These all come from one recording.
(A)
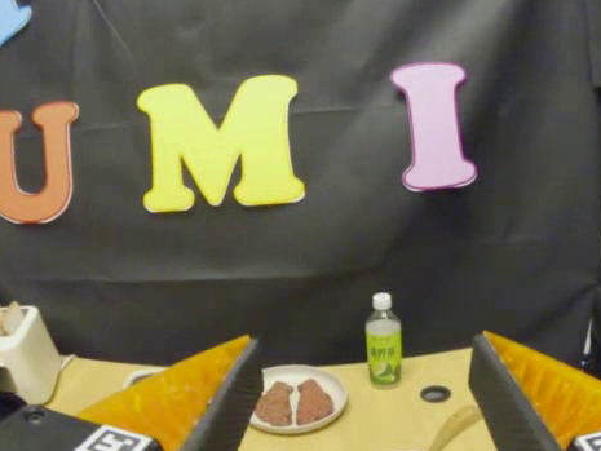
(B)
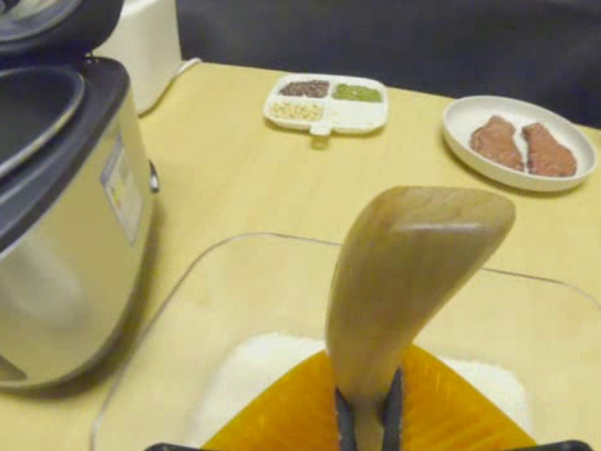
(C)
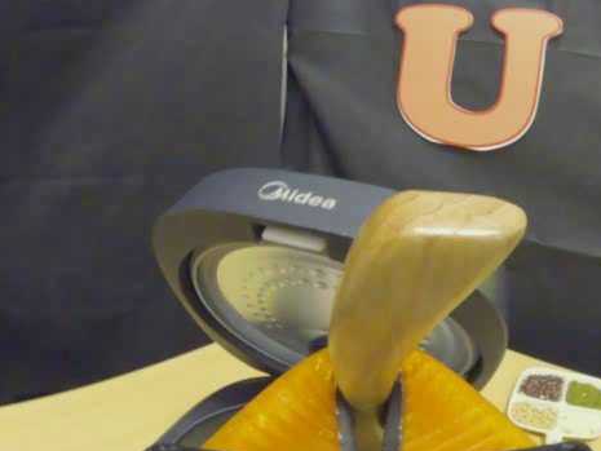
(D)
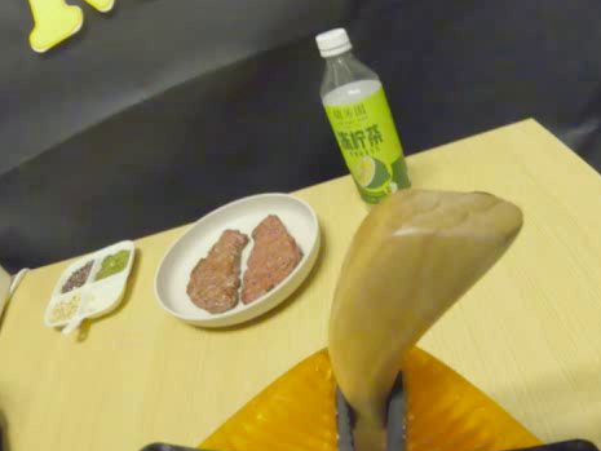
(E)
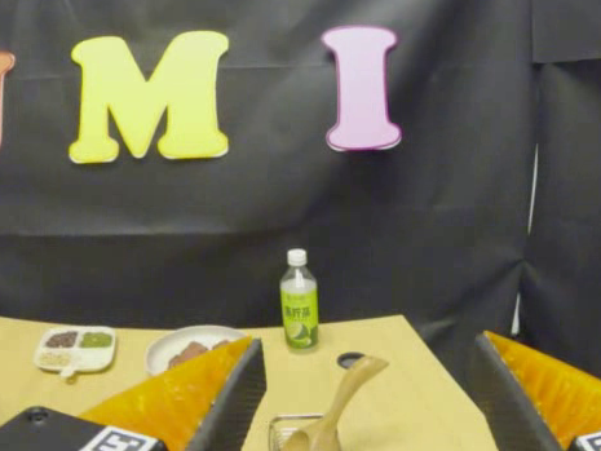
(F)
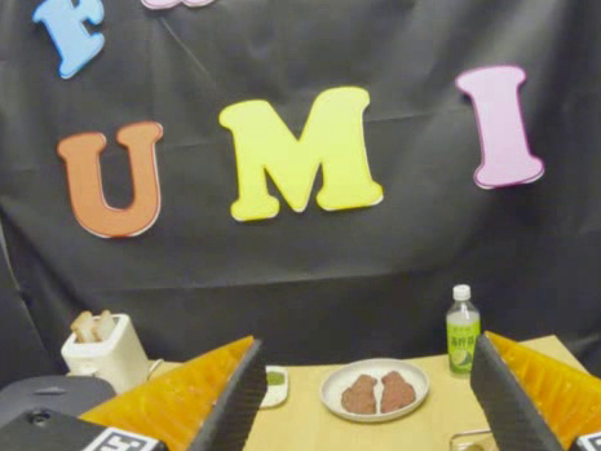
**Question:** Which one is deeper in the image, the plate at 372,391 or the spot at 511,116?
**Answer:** the spot at 511,116

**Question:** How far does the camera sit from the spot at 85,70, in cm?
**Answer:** 91.4 cm

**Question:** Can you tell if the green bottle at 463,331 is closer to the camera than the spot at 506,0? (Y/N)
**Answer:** Y

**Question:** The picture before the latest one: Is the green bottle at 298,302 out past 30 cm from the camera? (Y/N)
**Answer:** Y

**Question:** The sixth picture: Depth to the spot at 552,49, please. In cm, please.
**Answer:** 80.8 cm

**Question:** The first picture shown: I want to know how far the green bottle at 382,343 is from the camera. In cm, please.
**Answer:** 68.1 cm

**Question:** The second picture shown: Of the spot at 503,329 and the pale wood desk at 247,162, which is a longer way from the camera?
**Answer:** the pale wood desk at 247,162

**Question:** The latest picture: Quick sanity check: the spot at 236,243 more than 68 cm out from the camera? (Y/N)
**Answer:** Y

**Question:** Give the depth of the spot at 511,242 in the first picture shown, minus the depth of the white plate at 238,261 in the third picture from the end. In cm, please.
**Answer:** 45.1 cm

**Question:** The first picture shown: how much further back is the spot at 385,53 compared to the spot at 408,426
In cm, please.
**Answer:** 27.5 cm

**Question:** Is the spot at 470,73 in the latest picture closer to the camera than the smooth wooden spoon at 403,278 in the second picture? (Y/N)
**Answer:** N

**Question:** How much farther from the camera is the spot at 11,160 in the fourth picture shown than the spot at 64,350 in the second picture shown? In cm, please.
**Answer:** 45.0 cm

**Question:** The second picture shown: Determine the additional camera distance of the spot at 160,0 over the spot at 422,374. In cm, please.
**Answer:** 35.0 cm

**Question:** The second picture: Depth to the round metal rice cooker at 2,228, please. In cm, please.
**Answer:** 15.3 cm

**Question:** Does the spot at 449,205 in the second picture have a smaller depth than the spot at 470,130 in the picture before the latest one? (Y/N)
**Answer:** Y

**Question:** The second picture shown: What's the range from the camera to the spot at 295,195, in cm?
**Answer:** 40.2 cm

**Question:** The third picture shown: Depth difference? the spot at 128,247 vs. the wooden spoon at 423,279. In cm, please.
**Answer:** 95.0 cm

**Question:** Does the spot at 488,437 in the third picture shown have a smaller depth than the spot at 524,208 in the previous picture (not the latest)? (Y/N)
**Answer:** Y

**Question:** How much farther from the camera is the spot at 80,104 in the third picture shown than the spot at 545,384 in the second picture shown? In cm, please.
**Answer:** 66.0 cm

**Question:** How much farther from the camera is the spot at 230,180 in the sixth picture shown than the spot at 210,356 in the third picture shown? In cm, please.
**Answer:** 31.5 cm

